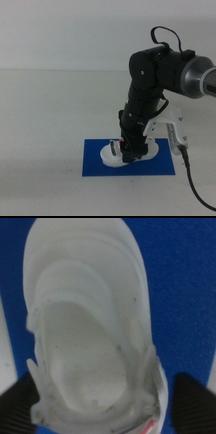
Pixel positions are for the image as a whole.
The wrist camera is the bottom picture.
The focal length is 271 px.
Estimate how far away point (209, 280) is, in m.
0.121
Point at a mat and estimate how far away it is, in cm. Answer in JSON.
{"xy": [185, 290], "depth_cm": 12.4}
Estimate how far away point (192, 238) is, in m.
0.113
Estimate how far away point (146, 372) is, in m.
0.130
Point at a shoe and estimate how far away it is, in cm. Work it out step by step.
Position in the image: (84, 339)
Edges: (27, 329), (150, 323)
Span in the image = √((150 - 27)² + (329 - 323)²) = 123 px
Actual span ≈ 5.9 cm
Distance = focal length × actual span / span in the image = 271 × 5.9 / 123 = 13.0 cm
